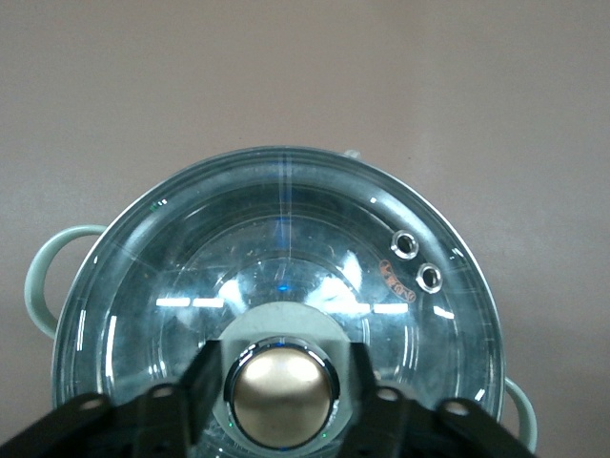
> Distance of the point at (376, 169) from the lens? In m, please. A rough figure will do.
0.20 m.
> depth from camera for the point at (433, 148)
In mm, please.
357 mm.
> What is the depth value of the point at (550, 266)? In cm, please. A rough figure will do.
35 cm.
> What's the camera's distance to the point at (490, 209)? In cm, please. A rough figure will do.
35 cm.
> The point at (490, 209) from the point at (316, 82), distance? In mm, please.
208 mm.
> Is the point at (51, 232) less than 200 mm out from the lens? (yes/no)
No.
